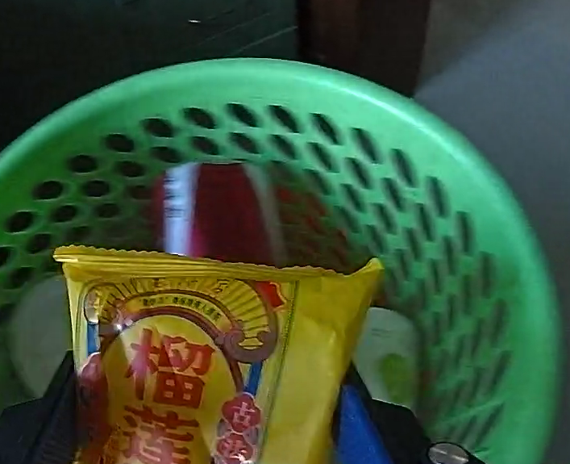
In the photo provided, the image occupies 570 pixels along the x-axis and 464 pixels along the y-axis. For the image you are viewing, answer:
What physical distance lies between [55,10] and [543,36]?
1660 millimetres

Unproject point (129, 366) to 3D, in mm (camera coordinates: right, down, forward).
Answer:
(-34, 30, 103)

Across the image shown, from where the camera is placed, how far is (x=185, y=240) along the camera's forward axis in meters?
0.24

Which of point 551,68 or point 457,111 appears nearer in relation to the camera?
point 457,111

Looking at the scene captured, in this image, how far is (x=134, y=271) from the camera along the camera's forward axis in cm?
11.0

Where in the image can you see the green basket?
(463, 204)

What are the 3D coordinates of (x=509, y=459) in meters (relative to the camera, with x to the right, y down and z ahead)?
(0.082, 0.078, 0.149)

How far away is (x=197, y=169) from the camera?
253 millimetres

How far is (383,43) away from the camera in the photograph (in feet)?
3.60

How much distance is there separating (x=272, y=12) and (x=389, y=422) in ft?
3.37

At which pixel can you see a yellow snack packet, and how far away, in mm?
[205,414], 101 mm

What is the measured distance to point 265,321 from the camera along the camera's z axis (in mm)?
105

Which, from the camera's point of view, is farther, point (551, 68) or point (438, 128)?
point (551, 68)

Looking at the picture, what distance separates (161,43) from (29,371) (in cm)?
78.6

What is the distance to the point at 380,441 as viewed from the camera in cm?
8.6

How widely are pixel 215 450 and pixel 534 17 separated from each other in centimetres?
205.1

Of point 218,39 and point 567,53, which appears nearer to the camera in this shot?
point 218,39

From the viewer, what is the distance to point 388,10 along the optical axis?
3.348 ft

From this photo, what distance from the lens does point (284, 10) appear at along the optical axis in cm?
100.0
